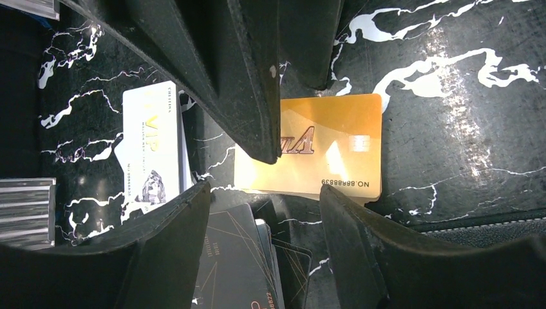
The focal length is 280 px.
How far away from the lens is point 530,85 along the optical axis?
13.3cm

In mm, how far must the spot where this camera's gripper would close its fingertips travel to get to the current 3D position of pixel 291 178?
21

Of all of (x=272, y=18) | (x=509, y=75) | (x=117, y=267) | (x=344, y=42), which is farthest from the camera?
(x=344, y=42)

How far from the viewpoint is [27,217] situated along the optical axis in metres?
0.247

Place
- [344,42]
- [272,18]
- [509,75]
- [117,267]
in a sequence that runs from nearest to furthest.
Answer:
[117,267]
[272,18]
[509,75]
[344,42]

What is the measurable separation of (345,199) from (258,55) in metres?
0.068

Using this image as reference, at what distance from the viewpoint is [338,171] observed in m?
0.150

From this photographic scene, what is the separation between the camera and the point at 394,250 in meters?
0.064

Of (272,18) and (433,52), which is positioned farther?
(433,52)

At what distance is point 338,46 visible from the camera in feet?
0.559

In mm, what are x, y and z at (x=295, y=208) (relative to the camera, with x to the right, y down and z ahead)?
(17, 33, 178)

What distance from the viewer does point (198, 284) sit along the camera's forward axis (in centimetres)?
18.7

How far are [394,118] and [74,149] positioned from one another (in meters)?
0.286

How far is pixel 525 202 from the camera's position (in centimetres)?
13.2

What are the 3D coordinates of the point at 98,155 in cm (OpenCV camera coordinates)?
(-15.7, -0.2, 25.6)

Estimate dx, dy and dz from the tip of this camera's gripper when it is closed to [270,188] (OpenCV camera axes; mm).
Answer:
(4, 1, 18)

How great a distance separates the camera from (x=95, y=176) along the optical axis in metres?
0.257

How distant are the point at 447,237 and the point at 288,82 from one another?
0.126 m

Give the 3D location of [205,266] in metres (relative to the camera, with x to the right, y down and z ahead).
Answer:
(-0.042, 0.073, 0.185)

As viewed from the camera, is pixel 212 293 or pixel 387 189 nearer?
pixel 387 189

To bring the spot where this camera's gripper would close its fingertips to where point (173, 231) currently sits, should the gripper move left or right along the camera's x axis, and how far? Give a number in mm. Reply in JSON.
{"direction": "left", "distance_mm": 30}

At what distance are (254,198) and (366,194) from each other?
3.01 inches

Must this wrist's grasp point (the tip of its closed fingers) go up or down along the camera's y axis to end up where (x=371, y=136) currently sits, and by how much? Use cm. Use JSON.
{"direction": "up", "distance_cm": 2.8}

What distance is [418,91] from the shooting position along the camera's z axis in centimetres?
15.2

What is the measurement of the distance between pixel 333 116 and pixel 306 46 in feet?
0.145

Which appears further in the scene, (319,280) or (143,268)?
(319,280)

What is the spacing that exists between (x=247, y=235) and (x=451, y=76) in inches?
5.73
